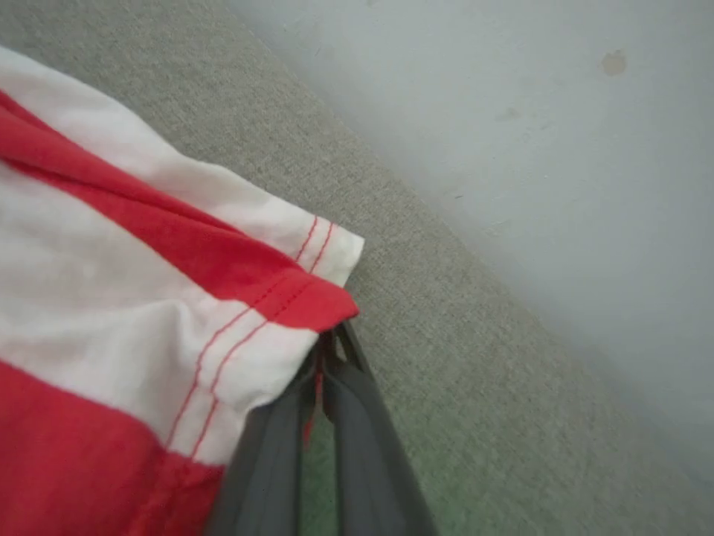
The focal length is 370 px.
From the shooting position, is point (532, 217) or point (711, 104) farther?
point (532, 217)

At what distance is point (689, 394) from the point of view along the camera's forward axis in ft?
0.818

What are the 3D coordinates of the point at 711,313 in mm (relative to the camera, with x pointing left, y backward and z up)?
(-193, -211, -25)

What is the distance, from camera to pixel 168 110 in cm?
13.0

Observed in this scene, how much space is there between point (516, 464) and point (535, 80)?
17.9 cm

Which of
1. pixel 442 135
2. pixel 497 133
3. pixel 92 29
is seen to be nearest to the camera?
pixel 92 29

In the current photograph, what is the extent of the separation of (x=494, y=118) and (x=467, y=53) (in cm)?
3.9

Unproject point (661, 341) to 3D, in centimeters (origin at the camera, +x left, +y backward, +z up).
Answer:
(-18.8, -24.0, -4.5)

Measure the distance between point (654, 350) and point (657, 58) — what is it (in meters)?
0.175

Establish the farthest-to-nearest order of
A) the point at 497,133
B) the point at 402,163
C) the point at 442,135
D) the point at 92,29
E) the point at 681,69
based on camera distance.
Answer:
the point at 402,163
the point at 442,135
the point at 497,133
the point at 681,69
the point at 92,29

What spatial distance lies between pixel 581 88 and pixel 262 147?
156 millimetres

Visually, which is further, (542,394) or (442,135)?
(442,135)

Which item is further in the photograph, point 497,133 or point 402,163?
point 402,163

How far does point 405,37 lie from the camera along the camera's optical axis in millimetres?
219

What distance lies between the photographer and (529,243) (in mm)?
254

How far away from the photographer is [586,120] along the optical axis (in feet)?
0.632

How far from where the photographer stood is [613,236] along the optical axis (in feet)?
0.718

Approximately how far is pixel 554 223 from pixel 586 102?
0.073 m

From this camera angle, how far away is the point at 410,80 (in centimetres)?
23.4

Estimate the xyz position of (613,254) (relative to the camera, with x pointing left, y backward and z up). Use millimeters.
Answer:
(-149, -226, 8)

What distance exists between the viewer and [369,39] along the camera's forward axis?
0.232 m

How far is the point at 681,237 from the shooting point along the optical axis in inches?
7.79

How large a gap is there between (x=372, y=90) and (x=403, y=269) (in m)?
0.161
